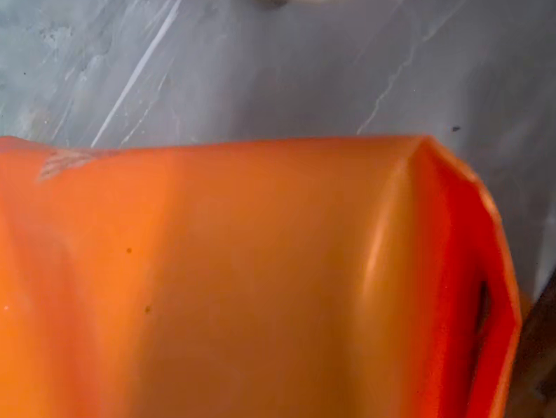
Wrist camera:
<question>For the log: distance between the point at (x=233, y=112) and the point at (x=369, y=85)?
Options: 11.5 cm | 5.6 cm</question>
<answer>5.6 cm</answer>
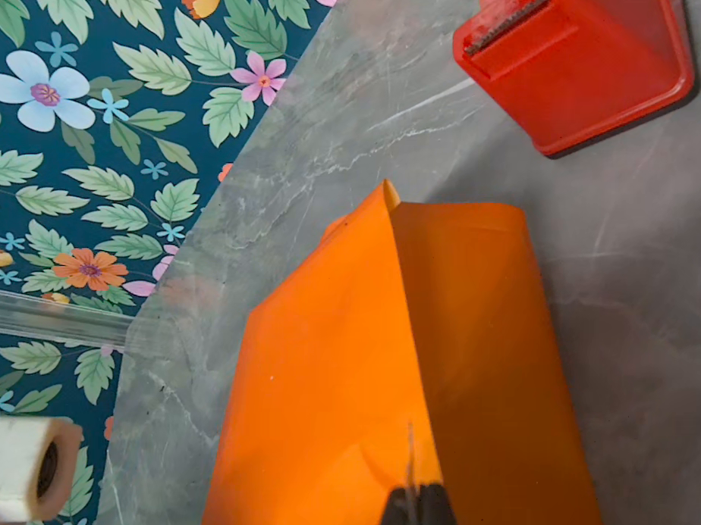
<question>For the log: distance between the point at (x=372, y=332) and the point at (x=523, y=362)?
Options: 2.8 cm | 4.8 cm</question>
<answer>4.8 cm</answer>
